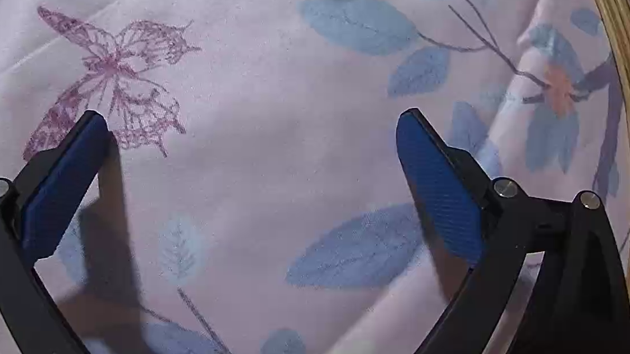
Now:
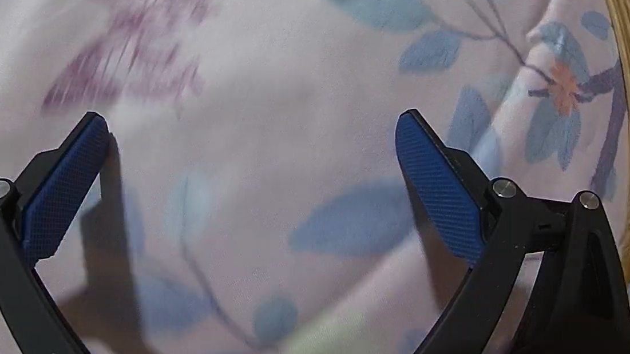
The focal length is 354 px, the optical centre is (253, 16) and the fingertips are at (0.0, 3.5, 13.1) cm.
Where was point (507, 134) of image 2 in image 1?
[505, 145]
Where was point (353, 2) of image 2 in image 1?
[337, 25]
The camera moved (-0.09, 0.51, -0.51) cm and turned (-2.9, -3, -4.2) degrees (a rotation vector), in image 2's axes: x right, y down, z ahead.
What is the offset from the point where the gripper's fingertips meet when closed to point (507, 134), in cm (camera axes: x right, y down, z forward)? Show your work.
In image 1: (505, 145)
Lens distortion: too large to triangulate
Estimated depth ≈ 10.9 cm
Right of the camera ≈ 10.2 cm
Down from the camera ≈ 4.8 cm
Offset = (right, down, depth) - fingertips = (10.2, 4.8, 10.9) - (0.0, 3.5, 13.1) = (10.2, 1.3, -2.2) cm
If I closed now, would that point be between the fingertips? no
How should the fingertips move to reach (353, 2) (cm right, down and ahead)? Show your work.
In image 1: (337, 25)
Lens distortion: too large to triangulate
Estimated depth ≈ 13.7 cm
Right of the camera = (x - centre x) × depth / focal length = (353 - 253) × 13.7 / 354 = 3.9 cm
Down from the camera = (y - centre y) × depth / focal length = (2 - 16) × 13.7 / 354 = -0.5 cm
Offset = (right, down, depth) - fingertips = (3.9, -0.5, 13.7) - (0.0, 3.5, 13.1) = (3.9, -4.0, 0.6) cm
If I closed now, would that point be between the fingertips? no
